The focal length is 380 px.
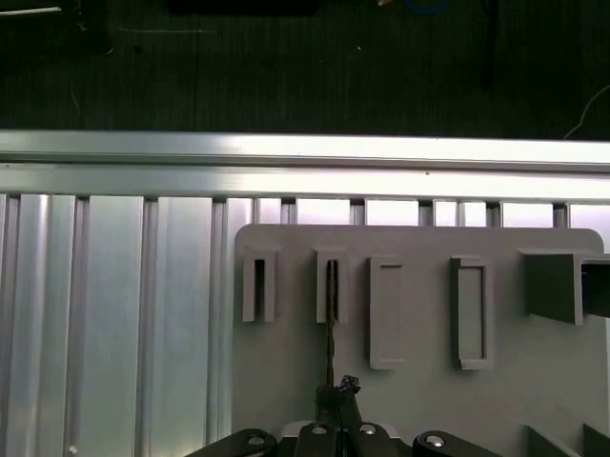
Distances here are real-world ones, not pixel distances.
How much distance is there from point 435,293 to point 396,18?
1077 mm

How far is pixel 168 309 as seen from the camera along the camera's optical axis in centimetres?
21.3

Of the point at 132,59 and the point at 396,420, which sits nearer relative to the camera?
the point at 396,420

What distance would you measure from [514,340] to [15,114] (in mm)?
1275

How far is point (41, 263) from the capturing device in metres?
0.212

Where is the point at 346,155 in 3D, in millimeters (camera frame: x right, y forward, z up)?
(25, 217, 45)

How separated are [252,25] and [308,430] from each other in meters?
1.136

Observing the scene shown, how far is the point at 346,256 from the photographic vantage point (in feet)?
0.626

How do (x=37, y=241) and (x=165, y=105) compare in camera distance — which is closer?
(x=37, y=241)

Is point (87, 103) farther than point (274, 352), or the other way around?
point (87, 103)

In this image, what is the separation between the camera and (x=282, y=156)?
0.217 metres

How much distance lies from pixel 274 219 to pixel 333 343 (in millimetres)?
75

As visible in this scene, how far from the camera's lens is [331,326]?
7.40 inches

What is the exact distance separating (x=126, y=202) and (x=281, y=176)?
0.295 ft

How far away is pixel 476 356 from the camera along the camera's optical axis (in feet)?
0.650

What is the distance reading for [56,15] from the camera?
3.378 feet

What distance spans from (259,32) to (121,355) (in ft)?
3.412

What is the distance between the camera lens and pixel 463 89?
104.0 centimetres

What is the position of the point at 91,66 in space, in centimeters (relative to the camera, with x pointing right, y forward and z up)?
(-58.4, 102.6, 46.1)

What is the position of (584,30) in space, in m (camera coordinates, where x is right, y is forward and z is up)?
(0.799, 1.063, 0.577)

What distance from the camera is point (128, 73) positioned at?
40.38 inches
